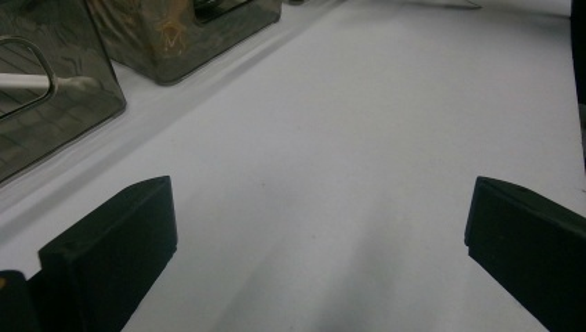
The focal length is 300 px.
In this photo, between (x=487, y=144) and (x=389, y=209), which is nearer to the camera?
(x=389, y=209)

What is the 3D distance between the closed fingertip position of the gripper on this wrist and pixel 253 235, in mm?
52

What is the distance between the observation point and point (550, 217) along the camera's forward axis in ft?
0.204

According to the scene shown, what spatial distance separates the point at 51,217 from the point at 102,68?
0.085m

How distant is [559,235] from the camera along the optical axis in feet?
0.198

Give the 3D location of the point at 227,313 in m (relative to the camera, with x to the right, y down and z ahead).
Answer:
(-0.027, 0.061, 0.124)

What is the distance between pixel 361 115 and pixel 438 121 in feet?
0.189

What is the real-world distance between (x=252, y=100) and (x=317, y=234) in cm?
11.1

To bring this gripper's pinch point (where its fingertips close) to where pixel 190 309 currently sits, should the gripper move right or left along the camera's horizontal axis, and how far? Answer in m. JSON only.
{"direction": "left", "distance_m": 0.052}

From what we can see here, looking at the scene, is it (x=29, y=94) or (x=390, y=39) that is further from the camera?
(x=390, y=39)

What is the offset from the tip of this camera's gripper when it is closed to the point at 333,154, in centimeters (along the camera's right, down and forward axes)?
(1.6, -1.5, 7.4)

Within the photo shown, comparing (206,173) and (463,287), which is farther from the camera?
(206,173)

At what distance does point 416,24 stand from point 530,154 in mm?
188

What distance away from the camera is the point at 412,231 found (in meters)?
0.157

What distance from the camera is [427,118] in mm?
219

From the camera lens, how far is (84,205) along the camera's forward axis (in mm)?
150

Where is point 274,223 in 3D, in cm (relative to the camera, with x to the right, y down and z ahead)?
(-1.0, 2.9, 15.3)

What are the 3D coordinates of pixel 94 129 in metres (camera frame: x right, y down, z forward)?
(-0.121, -0.022, 0.182)

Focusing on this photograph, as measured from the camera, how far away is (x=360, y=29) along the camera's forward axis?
0.988 feet

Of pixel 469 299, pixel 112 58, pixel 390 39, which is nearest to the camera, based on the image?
pixel 469 299

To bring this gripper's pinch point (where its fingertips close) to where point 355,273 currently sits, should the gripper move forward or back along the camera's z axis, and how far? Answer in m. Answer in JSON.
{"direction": "forward", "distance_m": 0.027}

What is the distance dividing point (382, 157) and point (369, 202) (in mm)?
37

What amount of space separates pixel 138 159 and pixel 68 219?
0.045 m

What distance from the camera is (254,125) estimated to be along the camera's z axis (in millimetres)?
198

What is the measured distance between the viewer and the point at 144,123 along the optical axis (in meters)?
0.190

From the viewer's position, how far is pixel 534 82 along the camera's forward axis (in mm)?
265

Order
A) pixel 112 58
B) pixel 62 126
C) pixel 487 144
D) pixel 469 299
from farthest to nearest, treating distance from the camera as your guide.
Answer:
1. pixel 112 58
2. pixel 487 144
3. pixel 62 126
4. pixel 469 299
